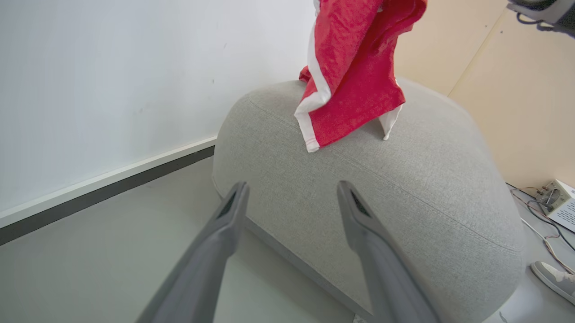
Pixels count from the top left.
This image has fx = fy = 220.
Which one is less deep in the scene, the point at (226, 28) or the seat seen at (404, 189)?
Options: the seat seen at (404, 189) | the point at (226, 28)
the seat seen at (404, 189)

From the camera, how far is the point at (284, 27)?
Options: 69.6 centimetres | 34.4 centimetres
69.6 centimetres

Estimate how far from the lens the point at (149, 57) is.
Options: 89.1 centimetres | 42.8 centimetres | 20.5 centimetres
42.8 centimetres

